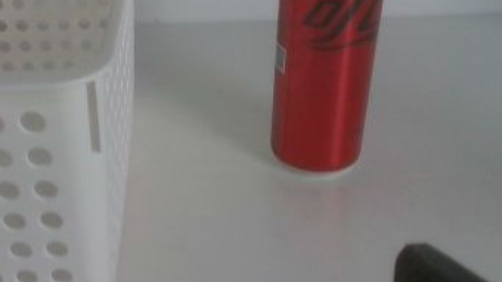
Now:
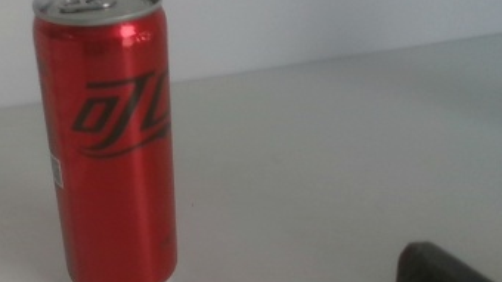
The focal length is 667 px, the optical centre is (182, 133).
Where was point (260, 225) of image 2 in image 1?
[435, 139]
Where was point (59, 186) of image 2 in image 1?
[280, 71]
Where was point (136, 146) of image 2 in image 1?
[348, 45]
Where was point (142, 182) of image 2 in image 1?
[348, 75]
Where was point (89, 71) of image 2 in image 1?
out of view
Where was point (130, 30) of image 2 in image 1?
out of view
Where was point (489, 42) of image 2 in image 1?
out of view
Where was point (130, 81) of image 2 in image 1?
out of view
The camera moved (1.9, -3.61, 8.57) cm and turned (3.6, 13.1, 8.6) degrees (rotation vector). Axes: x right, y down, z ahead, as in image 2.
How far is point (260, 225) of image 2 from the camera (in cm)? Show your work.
In image 1: (435, 139)
Lens distortion: small
With the camera's turn undone = (435, 139) rotated by (-3.6, -13.1, -8.6) degrees = (274, 155)
Disparity in y = 155 - 225 = -70 px
Pixels from centre = 155 - 133 = 22 px
Depth = (focal length * move down - pixels from centre * move ahead) / disparity = (667 * (-3.61) - 22 * 8.57) / (-70) = (-2407.87 - 188.54) / (-70) = -2596.41 / (-70) = 37.1 cm
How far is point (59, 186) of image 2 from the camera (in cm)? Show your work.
In image 1: (280, 71)
Lens distortion: small
With the camera's turn undone = (280, 71) rotated by (-3.6, -13.1, -8.6) degrees = (120, 111)
Disparity in y = 111 - 186 = -75 px
Pixels from centre = 111 - 133 = -22 px
Depth = (focal length * move down - pixels from centre * move ahead) / disparity = (667 * (-3.61) - (-22) * 8.57) / (-75) = (-2407.87 - (-188.54)) / (-75) = -2219.33 / (-75) = 29.6 cm
